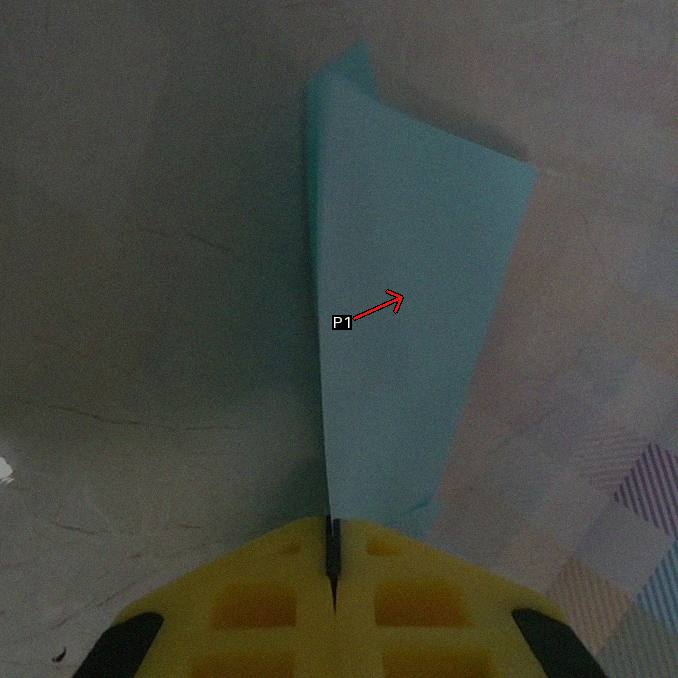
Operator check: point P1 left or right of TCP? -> right
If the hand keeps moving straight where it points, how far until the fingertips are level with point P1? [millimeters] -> approximately 58 mm
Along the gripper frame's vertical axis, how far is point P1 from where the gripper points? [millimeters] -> up 23 mm
